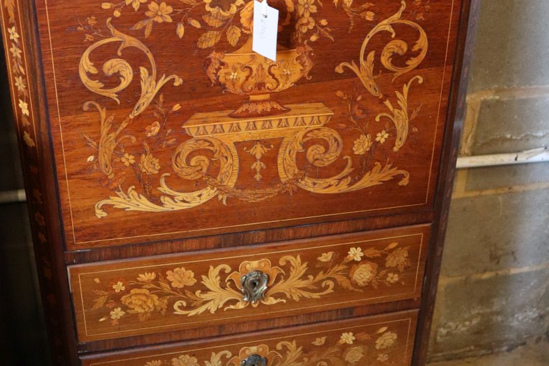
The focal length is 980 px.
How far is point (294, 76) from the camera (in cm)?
136.6
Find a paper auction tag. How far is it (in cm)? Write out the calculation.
Pixel: (265, 29)
Endpoints: (262, 2), (267, 58)
Apparent size = √((267 − 262)² + (58 − 2)²) = 56 px
True size ≈ 7.5 cm
Depth = focal length × true size / apparent size = 980 × 7.5 / 56 = 131.2 cm
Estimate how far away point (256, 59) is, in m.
1.342
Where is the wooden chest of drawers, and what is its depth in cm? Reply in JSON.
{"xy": [162, 72], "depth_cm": 132.3}
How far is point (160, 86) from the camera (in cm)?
133.2
